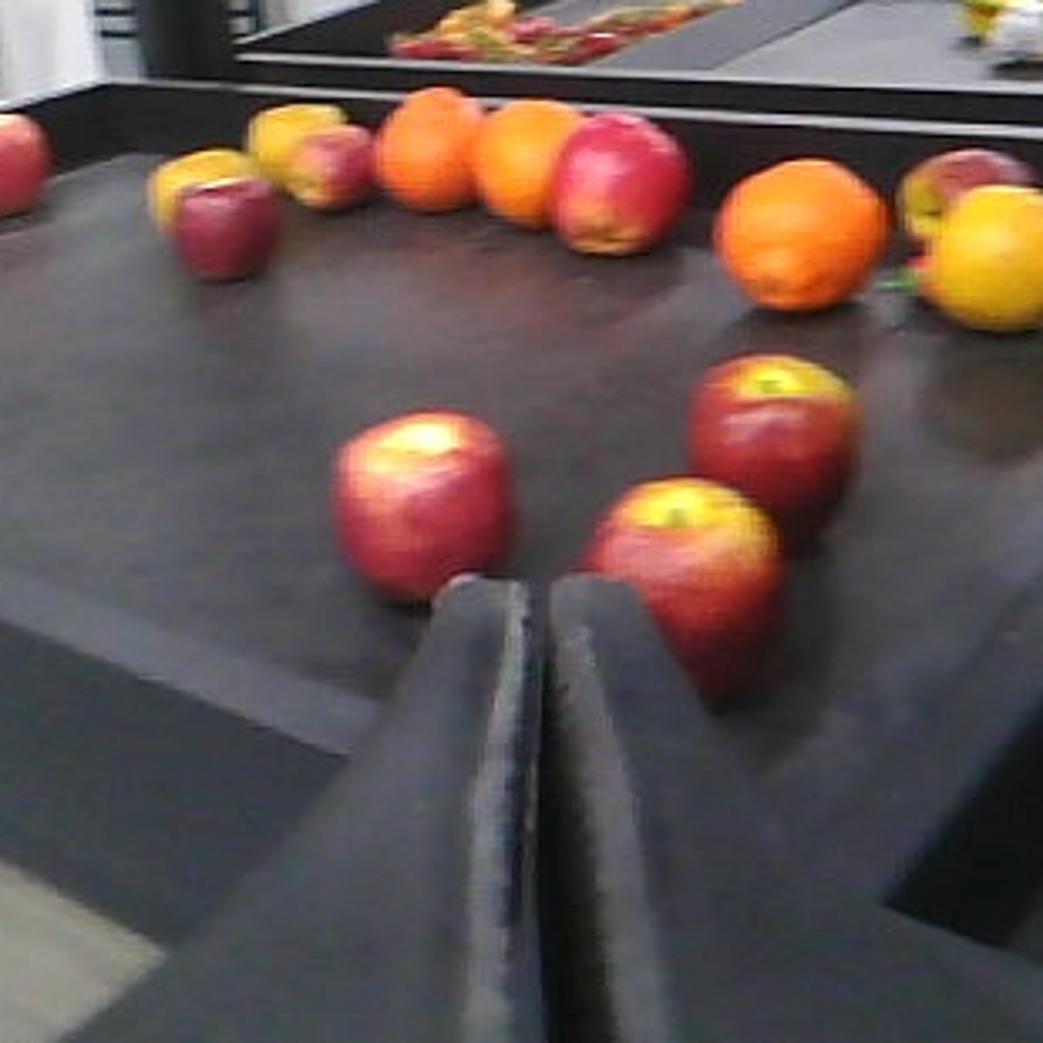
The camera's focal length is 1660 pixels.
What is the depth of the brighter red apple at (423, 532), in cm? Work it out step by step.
Physical size ~ 7.9 cm
Edge pixels: (423, 412), (423, 600)
Apparent size = 600 - 412 = 188 px
Distance from the camera = focal length * physical size / apparent size = 1660 * 7.9 / 188 = 69.8 cm
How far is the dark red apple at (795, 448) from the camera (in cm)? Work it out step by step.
Physical size ~ 7.6 cm
Edge pixels: (708, 374), (847, 492)
Apparent size = sqrt((847 - 708)**2 + (492 - 374)**2) = 182 px
Distance from the camera = focal length * physical size / apparent size = 1660 * 7.6 / 182 = 69.3 cm
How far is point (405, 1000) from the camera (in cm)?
6.7
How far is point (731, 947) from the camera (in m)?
0.072
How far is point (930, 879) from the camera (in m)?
0.434
